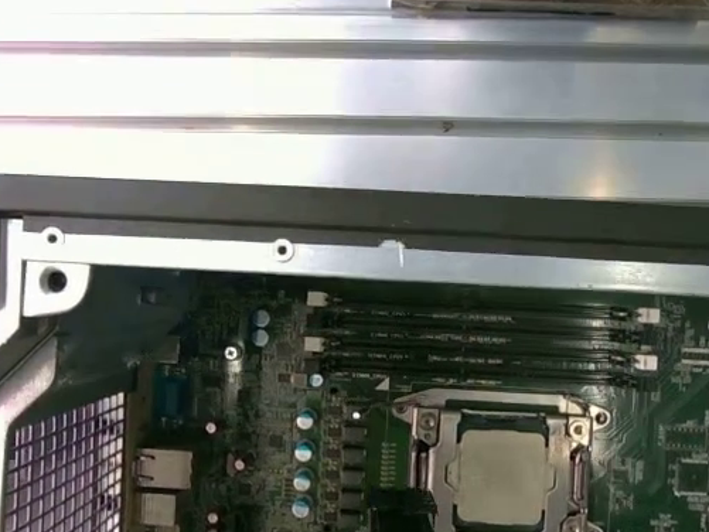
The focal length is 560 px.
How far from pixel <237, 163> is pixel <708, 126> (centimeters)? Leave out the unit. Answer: 24.3
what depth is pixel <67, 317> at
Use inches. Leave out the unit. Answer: 5.5
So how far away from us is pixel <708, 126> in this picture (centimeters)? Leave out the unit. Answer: 28.7
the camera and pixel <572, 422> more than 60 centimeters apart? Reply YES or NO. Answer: NO
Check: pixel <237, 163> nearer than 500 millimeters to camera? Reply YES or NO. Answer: YES
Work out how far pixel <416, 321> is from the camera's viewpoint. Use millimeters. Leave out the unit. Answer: 265
